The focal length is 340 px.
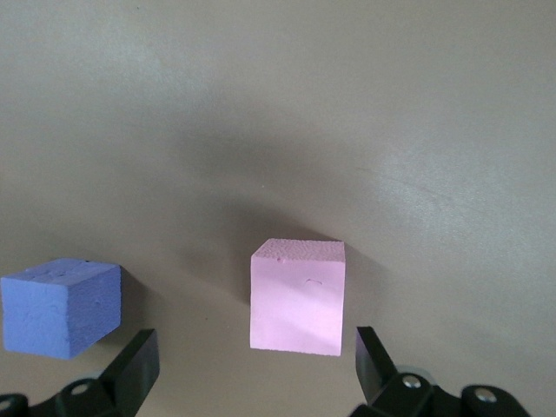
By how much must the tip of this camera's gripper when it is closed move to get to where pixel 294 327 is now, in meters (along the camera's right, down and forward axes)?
(0.020, 0.016, 0.054)

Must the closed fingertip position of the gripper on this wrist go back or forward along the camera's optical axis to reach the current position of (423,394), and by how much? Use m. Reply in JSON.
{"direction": "back", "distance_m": 0.066}

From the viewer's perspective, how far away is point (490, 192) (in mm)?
240

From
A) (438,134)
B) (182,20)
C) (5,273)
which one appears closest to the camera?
(438,134)

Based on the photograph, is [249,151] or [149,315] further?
[149,315]

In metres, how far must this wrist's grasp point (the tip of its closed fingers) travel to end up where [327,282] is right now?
0.064

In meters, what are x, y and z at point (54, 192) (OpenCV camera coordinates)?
(-0.204, -0.016, 0.300)

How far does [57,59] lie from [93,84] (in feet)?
0.130

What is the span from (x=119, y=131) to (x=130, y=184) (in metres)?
0.046

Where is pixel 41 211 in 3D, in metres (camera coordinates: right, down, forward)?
(-0.219, 0.002, 0.305)

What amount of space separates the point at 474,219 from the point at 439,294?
63 millimetres

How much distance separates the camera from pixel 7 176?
30.7 centimetres

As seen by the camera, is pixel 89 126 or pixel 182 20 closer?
pixel 182 20

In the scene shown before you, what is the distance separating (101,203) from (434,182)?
0.905 ft

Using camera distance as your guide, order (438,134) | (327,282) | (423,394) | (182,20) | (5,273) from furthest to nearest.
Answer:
(5,273)
(182,20)
(438,134)
(327,282)
(423,394)

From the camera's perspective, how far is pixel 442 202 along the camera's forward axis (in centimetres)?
24.7

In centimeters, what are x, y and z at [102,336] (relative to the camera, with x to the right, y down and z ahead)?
(-15.0, 10.7, 28.1)

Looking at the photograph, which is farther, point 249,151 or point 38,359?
point 38,359

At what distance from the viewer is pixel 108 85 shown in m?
0.280

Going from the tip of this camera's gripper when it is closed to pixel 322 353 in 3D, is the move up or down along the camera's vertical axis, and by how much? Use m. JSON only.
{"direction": "down", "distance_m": 0.033}

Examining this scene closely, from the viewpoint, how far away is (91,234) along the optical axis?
300 mm

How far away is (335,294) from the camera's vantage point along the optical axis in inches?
8.32

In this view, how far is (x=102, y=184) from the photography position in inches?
11.48

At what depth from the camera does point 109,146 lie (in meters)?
0.286

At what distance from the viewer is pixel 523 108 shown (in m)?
0.230

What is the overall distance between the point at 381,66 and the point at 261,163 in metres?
0.114

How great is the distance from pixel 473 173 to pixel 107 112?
295mm
